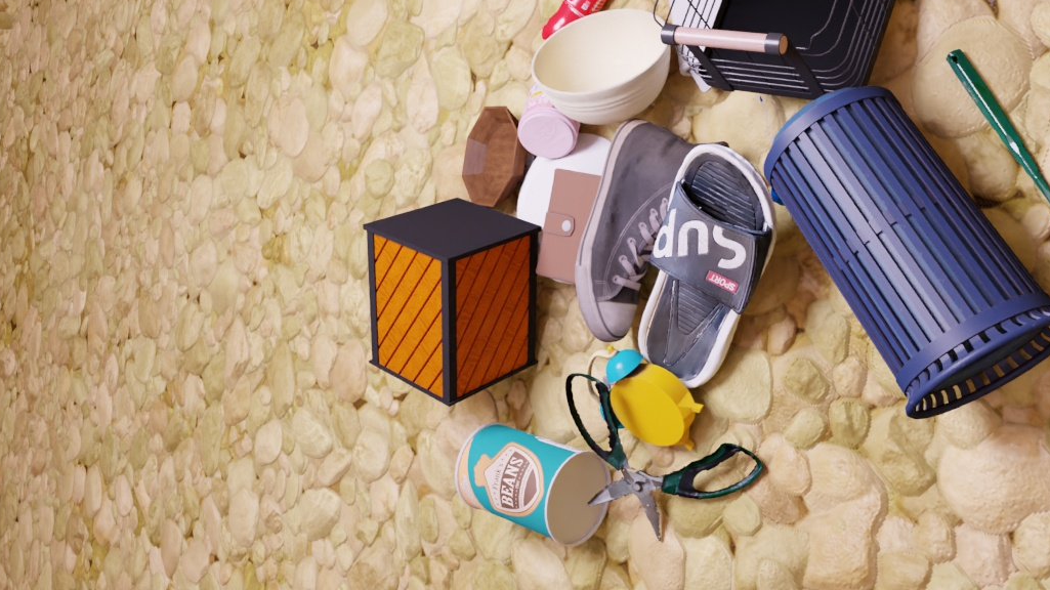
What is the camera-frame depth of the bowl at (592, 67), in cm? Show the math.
Edge pixels: (531, 69), (669, 68)
Physical span across the view ~ 14.8 cm
Span in the image = sqrt((669 - 531)**2 + (69 - 68)**2) = 138 px
Focal length ~ 940 px
Distance from the camera = focal length * physical span / span in the image = 940 * 14.8 / 138 = 100.8 cm
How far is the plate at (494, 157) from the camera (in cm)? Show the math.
Edge pixels: (503, 106), (487, 206)
Physical span across the view ~ 12.6 cm
Span in the image = sqrt((503 - 487)**2 + (206 - 106)**2) = 101 px
Distance from the camera = focal length * physical span / span in the image = 940 * 12.6 / 101 = 117.3 cm
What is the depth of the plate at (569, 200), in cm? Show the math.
Edge pixels: (583, 133), (544, 277)
Physical span across the view ~ 16.9 cm
Span in the image = sqrt((583 - 544)**2 + (277 - 133)**2) = 149 px
Distance from the camera = focal length * physical span / span in the image = 940 * 16.9 / 149 = 106.6 cm
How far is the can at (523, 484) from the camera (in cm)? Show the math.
Edge pixels: (457, 459), (607, 509)
Physical span across the view ~ 17.3 cm
Span in the image = sqrt((607 - 457)**2 + (509 - 459)**2) = 158 px
Distance from the camera = focal length * physical span / span in the image = 940 * 17.3 / 158 = 102.9 cm
